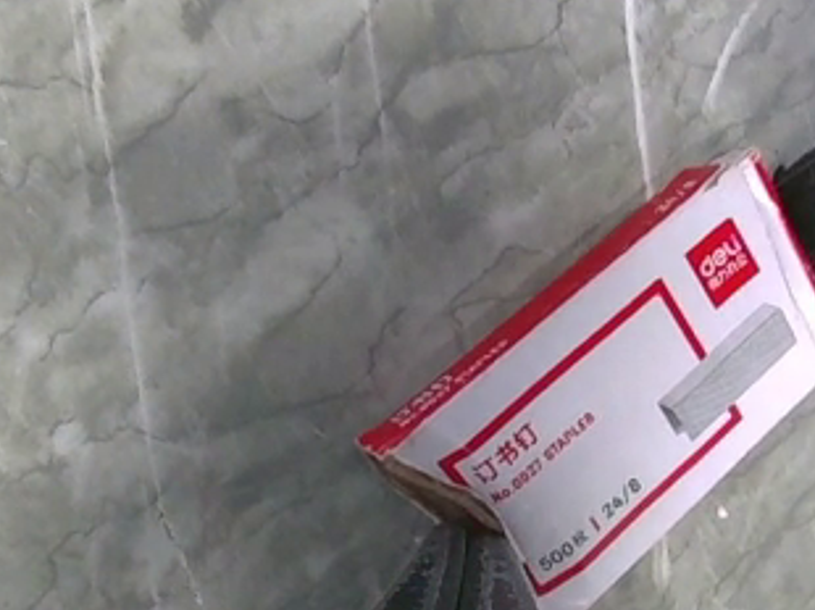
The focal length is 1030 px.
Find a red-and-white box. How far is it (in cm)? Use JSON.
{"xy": [605, 408], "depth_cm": 14.6}
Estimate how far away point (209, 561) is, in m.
0.138
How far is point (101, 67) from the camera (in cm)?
12.3
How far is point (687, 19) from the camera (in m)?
0.157
